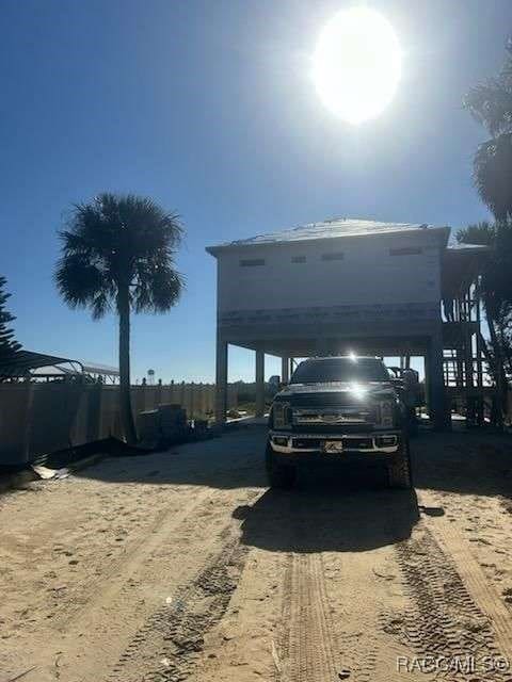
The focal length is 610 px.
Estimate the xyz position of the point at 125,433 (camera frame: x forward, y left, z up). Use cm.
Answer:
(1772, 379, -268)

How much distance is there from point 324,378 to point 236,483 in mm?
2355

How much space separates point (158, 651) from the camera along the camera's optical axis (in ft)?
13.1

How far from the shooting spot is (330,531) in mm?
6906

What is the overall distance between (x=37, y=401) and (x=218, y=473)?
4.31 meters

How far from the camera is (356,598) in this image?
4.81 m

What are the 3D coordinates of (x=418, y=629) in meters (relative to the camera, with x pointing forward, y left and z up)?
(4.19, -1.11, -1.98)

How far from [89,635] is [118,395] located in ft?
46.8

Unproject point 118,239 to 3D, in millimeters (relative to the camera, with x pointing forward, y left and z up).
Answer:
(18016, 4041, 3004)

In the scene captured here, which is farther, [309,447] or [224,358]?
[224,358]

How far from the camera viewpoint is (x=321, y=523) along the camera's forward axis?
23.7 ft

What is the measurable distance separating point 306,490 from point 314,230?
704 inches

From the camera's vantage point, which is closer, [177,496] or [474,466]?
[177,496]

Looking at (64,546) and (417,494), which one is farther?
(417,494)

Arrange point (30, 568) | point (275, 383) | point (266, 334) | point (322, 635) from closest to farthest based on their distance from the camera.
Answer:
point (322, 635) < point (30, 568) < point (275, 383) < point (266, 334)

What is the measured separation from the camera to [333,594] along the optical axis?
4.93 m

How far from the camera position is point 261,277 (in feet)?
76.8

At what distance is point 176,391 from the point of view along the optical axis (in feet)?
84.0

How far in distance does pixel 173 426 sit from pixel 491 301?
17.2 meters

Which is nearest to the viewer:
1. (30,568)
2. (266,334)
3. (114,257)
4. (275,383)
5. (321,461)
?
(30,568)

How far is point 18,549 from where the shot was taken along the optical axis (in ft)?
21.4

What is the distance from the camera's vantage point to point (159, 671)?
3.73 metres

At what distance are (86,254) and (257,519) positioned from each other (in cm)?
1259
